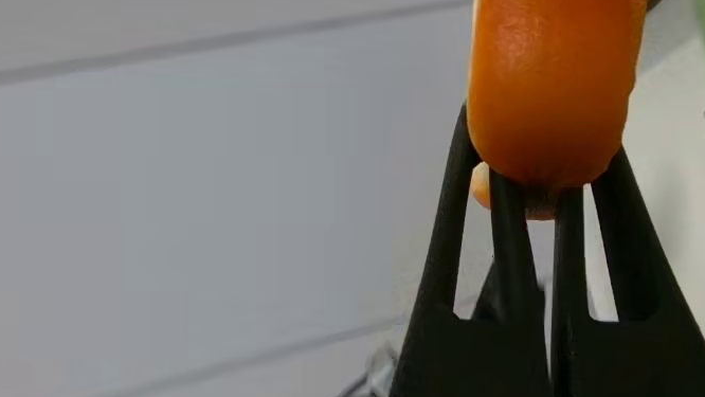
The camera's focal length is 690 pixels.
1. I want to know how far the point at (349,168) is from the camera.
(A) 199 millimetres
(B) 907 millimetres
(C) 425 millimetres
(B) 907 millimetres
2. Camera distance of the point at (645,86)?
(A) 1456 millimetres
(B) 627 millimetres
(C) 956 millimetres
(B) 627 millimetres
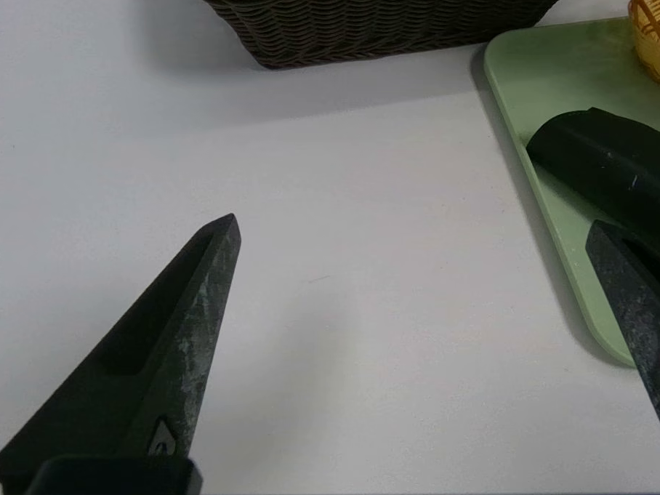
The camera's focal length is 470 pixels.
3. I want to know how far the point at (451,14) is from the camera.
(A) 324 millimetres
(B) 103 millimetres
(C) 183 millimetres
(A) 324 millimetres
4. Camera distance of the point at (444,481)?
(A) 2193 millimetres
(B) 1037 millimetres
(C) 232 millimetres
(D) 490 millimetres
(C) 232 millimetres
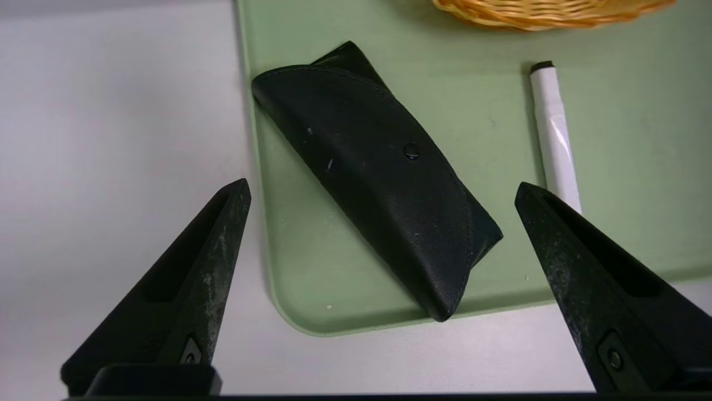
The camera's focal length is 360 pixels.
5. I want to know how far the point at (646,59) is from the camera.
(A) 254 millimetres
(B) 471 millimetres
(A) 254 millimetres
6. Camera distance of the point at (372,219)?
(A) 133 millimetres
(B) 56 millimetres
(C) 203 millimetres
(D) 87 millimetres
(C) 203 millimetres
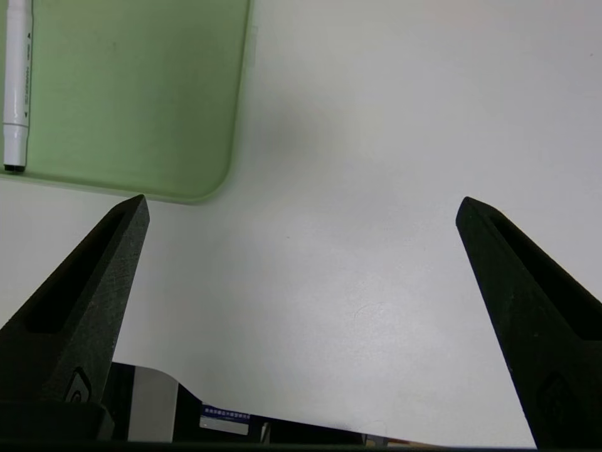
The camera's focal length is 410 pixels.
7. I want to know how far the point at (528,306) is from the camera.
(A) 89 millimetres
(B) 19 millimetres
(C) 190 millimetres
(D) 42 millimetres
(A) 89 millimetres
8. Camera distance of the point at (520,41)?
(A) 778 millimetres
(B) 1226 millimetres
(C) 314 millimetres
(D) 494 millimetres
(C) 314 millimetres
